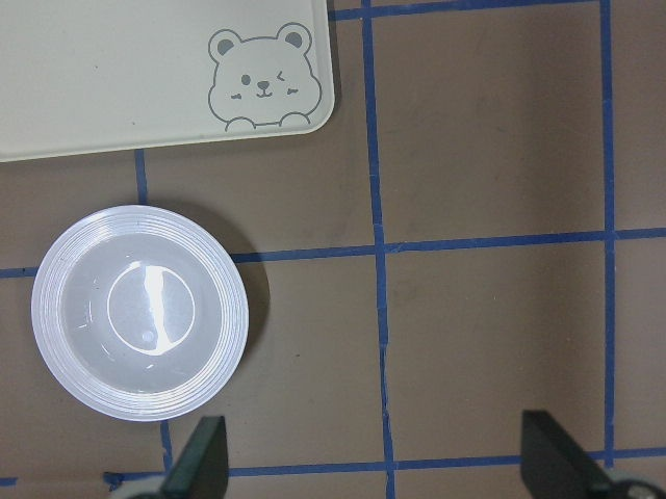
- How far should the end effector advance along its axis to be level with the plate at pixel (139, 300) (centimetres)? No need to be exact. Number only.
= 35
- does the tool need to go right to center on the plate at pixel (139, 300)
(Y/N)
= N.
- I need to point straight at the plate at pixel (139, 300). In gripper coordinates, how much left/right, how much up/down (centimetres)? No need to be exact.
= 22 left, 4 down
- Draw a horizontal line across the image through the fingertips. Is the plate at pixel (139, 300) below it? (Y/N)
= N.
